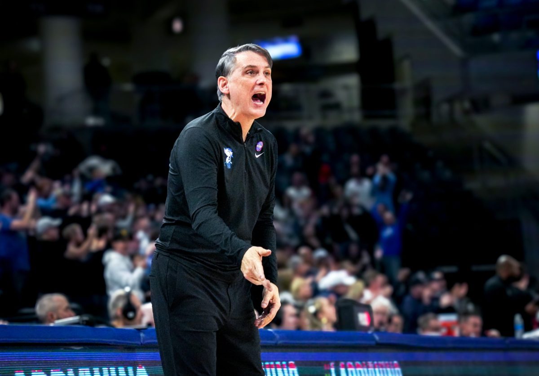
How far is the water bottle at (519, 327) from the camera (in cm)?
2006.2
